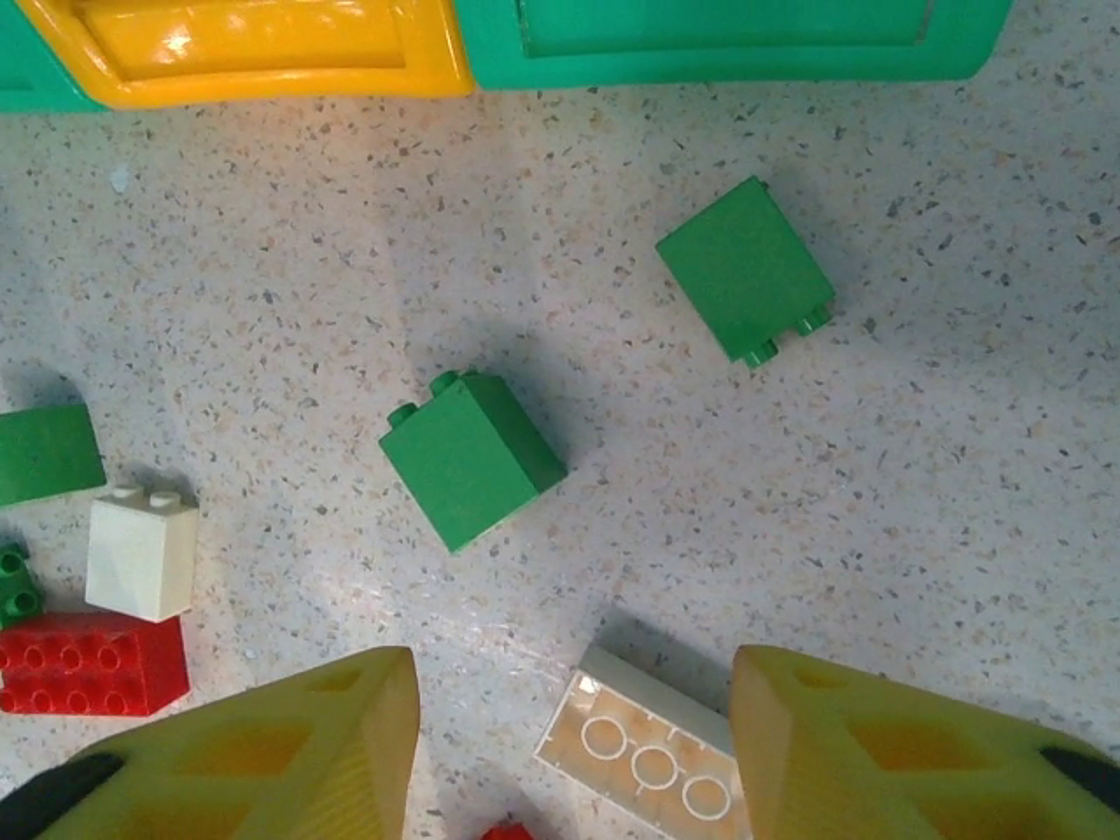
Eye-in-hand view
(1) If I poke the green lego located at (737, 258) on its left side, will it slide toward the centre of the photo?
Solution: no
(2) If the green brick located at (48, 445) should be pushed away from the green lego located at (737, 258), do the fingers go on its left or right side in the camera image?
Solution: right
